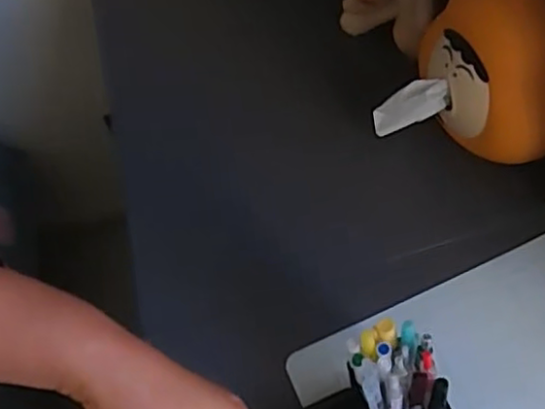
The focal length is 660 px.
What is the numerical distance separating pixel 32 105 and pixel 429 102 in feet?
2.726

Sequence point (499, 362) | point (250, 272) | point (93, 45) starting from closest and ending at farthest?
point (499, 362) → point (250, 272) → point (93, 45)

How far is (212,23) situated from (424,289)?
2.172 feet

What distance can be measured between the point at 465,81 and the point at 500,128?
0.201ft

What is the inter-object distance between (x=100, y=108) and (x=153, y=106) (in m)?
0.096

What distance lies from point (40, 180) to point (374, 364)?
3.428 feet

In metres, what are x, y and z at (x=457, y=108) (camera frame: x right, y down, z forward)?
(0.180, -0.094, 0.619)

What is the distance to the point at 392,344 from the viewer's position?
1.440 ft

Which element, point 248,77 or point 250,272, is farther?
point 248,77

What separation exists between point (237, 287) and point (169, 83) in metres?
0.664

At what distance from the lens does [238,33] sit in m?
1.101

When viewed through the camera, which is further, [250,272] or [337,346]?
[250,272]

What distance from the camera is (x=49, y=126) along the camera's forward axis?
1261 millimetres

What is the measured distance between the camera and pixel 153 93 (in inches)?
48.43

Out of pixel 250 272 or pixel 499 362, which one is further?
pixel 250 272

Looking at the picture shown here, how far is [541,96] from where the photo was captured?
57.8 centimetres

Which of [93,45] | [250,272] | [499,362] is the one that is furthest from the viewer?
[93,45]

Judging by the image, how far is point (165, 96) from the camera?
1.248 m

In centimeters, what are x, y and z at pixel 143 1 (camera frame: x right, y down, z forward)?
(-19.6, -31.7, 105.7)

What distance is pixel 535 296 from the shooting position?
1.865 ft

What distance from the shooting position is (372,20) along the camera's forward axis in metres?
0.756

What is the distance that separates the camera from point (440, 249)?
612 mm

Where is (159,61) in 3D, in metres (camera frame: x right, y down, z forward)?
(-0.190, -0.249, 1.178)
